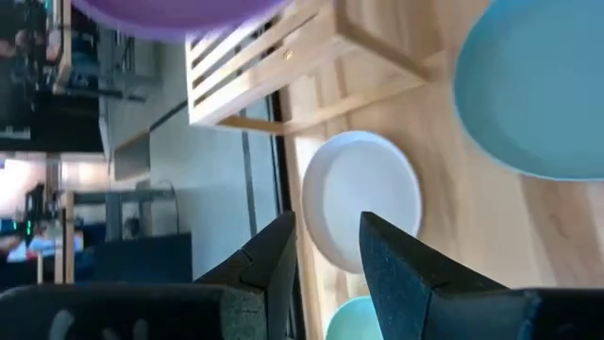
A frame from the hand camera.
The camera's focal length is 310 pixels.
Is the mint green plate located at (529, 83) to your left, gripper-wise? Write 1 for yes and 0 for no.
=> 0
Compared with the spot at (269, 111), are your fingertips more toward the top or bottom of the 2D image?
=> bottom
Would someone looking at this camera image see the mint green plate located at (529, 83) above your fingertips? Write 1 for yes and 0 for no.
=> 1
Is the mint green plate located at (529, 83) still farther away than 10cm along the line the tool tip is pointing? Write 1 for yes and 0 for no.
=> 1
